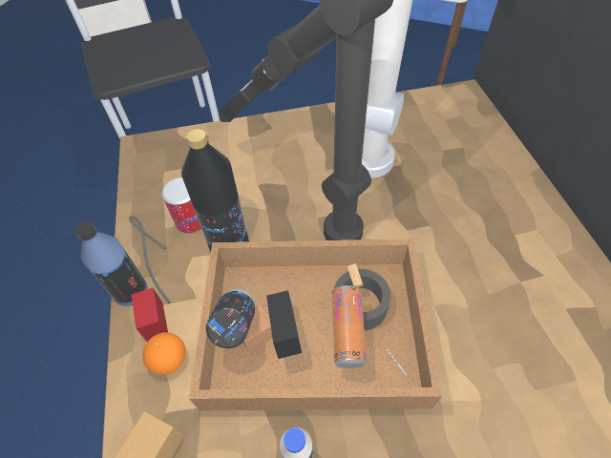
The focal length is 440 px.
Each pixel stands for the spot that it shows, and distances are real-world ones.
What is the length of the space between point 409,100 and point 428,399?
83.2 cm

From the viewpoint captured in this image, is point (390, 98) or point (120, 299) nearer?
point (120, 299)

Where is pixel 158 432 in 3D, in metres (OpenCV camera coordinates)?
(-0.225, 0.313, 0.668)

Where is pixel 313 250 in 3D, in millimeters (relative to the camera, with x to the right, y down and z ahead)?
(16, 43, 865)

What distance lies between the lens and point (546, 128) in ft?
3.32

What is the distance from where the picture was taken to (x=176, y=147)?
3.743ft

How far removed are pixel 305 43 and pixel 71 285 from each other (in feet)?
4.55

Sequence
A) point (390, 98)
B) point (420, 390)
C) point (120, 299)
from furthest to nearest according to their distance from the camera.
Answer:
point (390, 98)
point (120, 299)
point (420, 390)

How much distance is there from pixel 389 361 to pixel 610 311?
17.43 inches

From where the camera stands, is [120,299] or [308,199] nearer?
[120,299]

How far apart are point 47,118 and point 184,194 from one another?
1751 millimetres

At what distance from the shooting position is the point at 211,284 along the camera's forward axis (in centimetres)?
81.1

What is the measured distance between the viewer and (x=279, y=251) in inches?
34.17

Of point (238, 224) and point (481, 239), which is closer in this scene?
point (238, 224)

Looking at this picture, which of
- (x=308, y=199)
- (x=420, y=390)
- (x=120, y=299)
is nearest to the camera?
(x=420, y=390)

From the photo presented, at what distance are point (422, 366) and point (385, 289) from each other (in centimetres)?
15.1

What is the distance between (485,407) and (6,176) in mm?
2138

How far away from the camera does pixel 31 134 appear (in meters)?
2.14

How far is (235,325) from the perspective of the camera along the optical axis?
68.5 centimetres

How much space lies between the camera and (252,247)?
85.7cm

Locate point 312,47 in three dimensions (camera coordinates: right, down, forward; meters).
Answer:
(0.011, -0.285, 0.682)

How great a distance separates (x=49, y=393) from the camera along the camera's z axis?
139.6 cm

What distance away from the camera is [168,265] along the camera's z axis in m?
0.93
